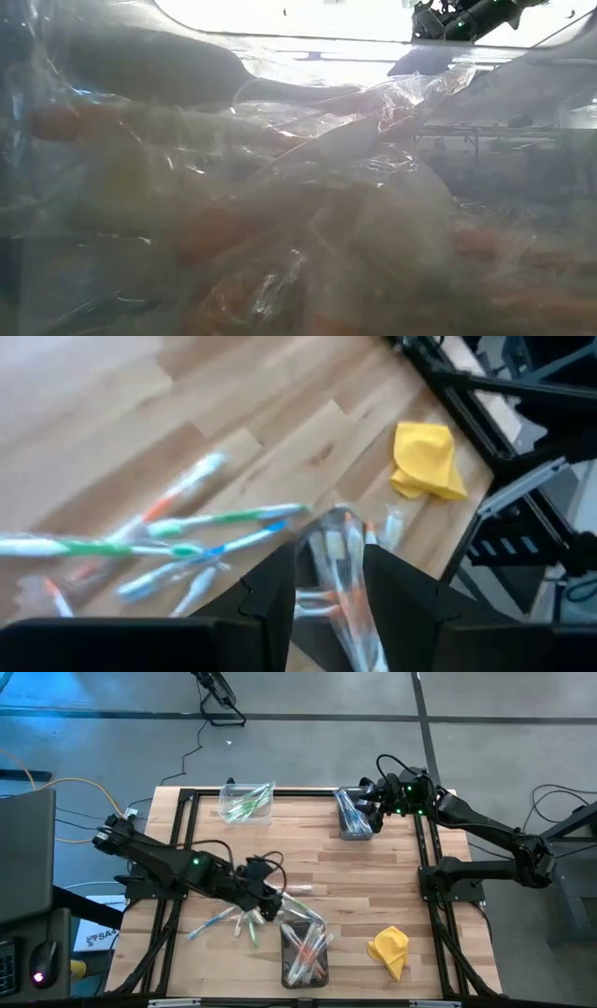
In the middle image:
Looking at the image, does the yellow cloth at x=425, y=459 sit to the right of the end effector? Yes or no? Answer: yes
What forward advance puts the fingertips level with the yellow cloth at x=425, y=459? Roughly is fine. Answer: 38 cm ahead.
